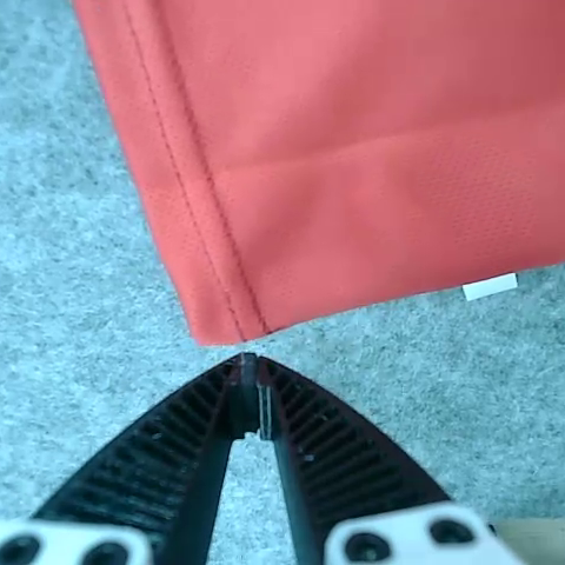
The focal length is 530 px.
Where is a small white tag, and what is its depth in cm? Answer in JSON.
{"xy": [490, 286], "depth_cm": 15.0}
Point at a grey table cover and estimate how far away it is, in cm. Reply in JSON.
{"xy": [24, 296], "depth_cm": 14.9}
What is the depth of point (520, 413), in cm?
16.9
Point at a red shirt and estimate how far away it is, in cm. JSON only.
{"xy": [387, 154], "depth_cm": 13.2}
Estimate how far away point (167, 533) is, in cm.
7.6
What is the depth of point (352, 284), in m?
0.145
